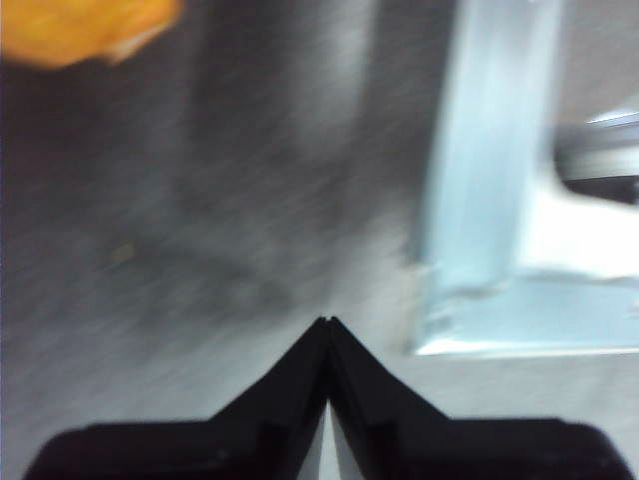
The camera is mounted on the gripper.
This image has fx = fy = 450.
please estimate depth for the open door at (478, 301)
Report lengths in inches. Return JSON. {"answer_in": 4.1}
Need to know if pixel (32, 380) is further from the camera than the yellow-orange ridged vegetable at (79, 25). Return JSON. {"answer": true}
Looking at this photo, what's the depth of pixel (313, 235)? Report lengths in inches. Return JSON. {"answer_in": 5.5}
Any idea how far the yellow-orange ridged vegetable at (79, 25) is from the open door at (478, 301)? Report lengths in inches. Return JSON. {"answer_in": 3.8}
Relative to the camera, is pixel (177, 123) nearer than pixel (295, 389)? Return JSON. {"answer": false}
